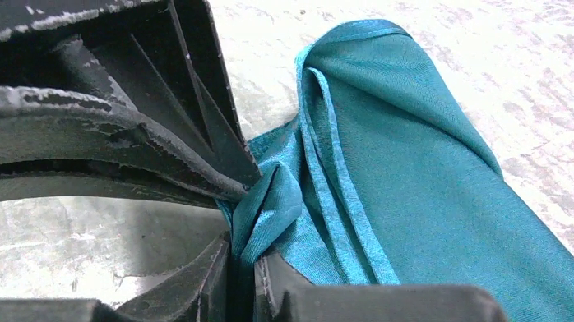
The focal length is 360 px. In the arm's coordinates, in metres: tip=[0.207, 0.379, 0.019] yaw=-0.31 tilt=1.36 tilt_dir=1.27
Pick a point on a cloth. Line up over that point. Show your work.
Cloth: at (383, 204)
Going straight down, the gripper lands at: (244, 240)
Gap right in the image ~ 0.061 m
Gap up in the image ~ 0.017 m
Image right, in the arm's axes = (cos(yaw), sin(yaw)) = (cos(-0.31), sin(-0.31)) = (0.952, -0.305)
Image up, in the arm's axes = (-sin(yaw), cos(yaw)) = (0.305, 0.952)
Move = gap right * image right + gap up * image up = 0.061 * (0.952, -0.305) + 0.017 * (0.305, 0.952) = (0.063, -0.002) m
Target = tip + move = (0.207, 0.379) + (0.063, -0.002) = (0.270, 0.377) m
Distance to move = sqrt(0.063**2 + (-0.002)**2) = 0.063 m
Lined up before the move (within 0.02 m)? 0.063 >= 0.02, so no
